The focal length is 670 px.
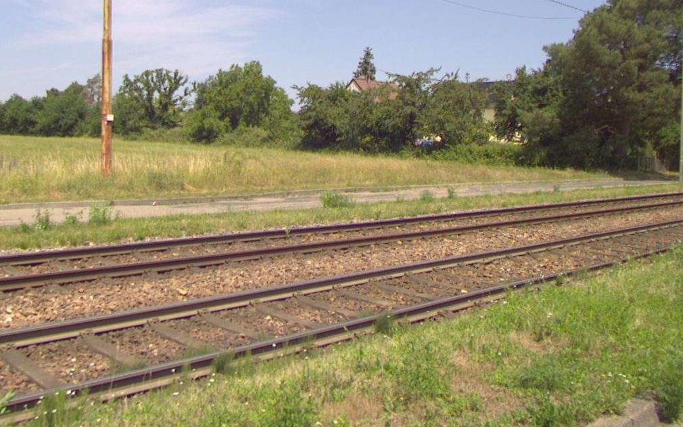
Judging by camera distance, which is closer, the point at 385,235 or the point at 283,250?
the point at 283,250

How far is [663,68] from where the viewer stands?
44155 mm

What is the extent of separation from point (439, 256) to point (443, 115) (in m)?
46.6

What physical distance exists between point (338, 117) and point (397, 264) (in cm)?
5603

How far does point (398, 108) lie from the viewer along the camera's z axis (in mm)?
57592

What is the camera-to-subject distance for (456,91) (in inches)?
2281

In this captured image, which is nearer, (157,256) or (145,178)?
(157,256)

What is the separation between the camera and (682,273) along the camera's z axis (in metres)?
8.23

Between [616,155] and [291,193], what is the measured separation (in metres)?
34.2

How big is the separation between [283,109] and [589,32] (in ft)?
116

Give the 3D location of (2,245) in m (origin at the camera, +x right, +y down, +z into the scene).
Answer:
(-5.17, 0.52, 9.67)

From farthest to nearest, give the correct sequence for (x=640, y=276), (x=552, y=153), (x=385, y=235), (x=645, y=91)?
(x=552, y=153) → (x=645, y=91) → (x=385, y=235) → (x=640, y=276)

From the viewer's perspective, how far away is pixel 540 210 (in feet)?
66.7

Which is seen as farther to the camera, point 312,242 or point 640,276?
point 312,242

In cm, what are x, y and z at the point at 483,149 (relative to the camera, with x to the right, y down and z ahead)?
(1102, -502, 5579)

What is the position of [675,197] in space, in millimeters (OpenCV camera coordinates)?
(12320, -697, 27834)

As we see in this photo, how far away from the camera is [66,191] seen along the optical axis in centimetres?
1828

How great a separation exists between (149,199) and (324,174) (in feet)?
30.1

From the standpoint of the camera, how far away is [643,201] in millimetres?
25076

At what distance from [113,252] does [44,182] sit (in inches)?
384

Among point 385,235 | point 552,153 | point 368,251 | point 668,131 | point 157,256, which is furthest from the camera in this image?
point 668,131

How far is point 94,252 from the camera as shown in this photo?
9.77m

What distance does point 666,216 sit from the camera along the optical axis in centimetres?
1948
